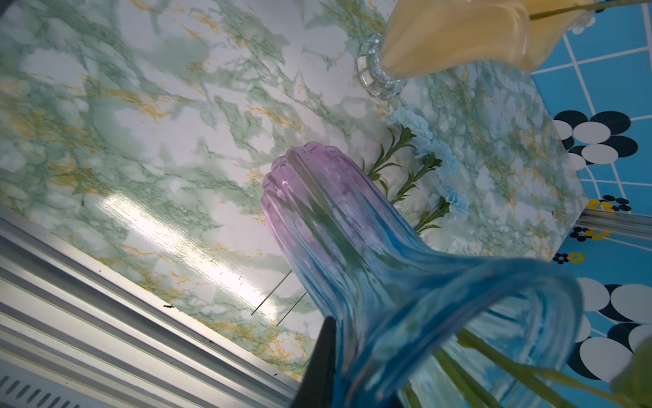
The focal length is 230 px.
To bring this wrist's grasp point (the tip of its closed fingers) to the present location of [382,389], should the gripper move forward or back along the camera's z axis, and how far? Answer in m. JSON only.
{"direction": "back", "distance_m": 0.036}

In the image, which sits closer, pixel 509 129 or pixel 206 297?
pixel 206 297

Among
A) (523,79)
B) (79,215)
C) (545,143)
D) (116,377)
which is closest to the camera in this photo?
(79,215)

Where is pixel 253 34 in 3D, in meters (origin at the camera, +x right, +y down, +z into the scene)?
(-0.114, -0.206, 0.304)

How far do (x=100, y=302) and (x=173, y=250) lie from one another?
9.3 cm

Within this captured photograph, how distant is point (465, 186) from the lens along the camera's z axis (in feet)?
1.514

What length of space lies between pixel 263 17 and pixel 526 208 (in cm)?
63.8

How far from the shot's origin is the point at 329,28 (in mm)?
337

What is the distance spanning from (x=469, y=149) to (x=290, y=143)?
353 mm

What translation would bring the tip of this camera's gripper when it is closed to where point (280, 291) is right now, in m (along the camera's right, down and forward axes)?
(-0.090, 0.083, 0.259)

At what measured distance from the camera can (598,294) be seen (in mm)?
525

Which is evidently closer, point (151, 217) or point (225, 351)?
point (151, 217)

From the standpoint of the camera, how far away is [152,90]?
0.898 ft

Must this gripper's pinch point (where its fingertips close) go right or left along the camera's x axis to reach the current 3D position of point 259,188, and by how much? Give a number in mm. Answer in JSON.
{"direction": "left", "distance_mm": 115}

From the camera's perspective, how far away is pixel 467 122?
1.462ft

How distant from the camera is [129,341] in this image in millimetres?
291

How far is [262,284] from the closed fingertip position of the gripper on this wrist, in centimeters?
28.2

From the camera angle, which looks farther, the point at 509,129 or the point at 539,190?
the point at 539,190

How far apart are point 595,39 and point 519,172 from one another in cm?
23.6

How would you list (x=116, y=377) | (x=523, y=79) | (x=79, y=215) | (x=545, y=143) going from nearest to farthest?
(x=79, y=215), (x=116, y=377), (x=523, y=79), (x=545, y=143)

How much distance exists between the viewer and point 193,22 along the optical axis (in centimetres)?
28.0

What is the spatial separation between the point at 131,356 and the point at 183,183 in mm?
218

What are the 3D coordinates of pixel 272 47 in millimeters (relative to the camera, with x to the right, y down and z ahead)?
(-92, -195, 314)

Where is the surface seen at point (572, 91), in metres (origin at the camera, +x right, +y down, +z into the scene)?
(0.450, -0.194, 0.438)

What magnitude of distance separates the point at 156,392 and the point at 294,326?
0.193m

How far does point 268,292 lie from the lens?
348 mm

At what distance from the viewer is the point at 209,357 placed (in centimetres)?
32.7
